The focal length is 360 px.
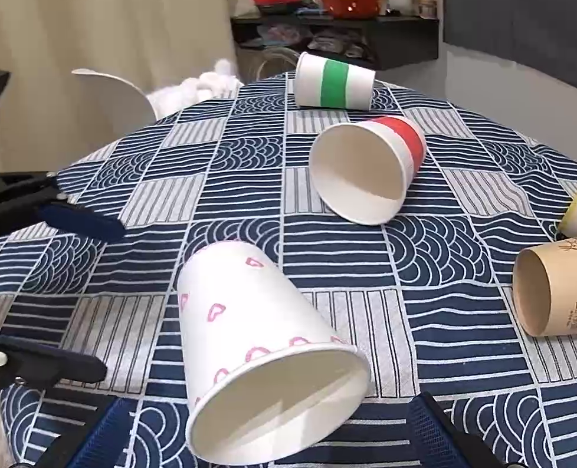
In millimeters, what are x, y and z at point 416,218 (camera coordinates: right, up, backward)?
(97, 14, -265)

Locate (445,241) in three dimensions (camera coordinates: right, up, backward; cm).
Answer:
(11.2, -0.2, -24.4)

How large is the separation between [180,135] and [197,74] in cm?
84.9

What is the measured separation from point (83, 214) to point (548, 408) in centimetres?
29.3

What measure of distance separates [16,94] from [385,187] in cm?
114.5

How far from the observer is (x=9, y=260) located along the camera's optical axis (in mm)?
280

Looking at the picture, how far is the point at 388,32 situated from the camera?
0.811m

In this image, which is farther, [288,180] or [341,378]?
[288,180]

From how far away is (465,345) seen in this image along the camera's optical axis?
180 millimetres

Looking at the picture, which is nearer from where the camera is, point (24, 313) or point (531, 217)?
point (24, 313)

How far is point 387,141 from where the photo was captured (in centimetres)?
22.1

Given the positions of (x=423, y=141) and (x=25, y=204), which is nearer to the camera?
(x=25, y=204)

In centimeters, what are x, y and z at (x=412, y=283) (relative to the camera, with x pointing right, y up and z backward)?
(7.8, -2.9, -21.8)

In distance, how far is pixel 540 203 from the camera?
279 millimetres

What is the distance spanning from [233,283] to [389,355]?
0.313 ft

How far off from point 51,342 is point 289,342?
0.624ft

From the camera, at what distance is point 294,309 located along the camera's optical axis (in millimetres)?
130

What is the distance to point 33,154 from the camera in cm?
95.9

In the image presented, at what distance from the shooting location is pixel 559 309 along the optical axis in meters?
0.148

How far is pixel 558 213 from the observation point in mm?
267

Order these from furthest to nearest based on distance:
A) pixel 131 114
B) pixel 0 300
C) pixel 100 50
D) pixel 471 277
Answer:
pixel 100 50 → pixel 131 114 → pixel 0 300 → pixel 471 277

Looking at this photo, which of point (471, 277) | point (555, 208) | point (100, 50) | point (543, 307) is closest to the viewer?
point (543, 307)

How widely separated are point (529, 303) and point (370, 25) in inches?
32.13
